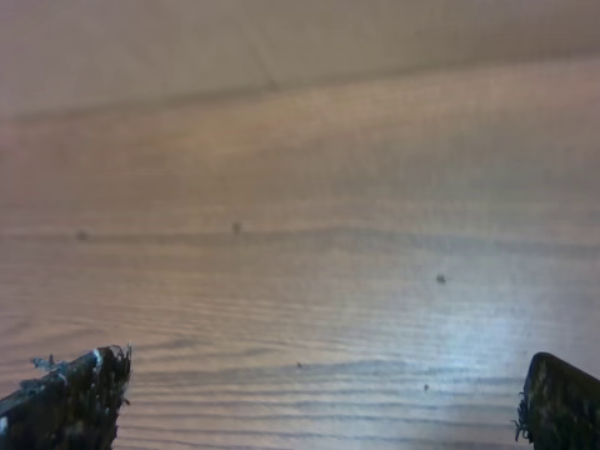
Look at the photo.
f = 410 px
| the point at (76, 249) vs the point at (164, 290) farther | the point at (76, 249) |
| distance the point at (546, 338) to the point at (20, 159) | 0.600 m |
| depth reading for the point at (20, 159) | 0.530 m |
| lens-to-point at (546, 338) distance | 0.249 m |
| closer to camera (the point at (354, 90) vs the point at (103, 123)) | the point at (354, 90) |
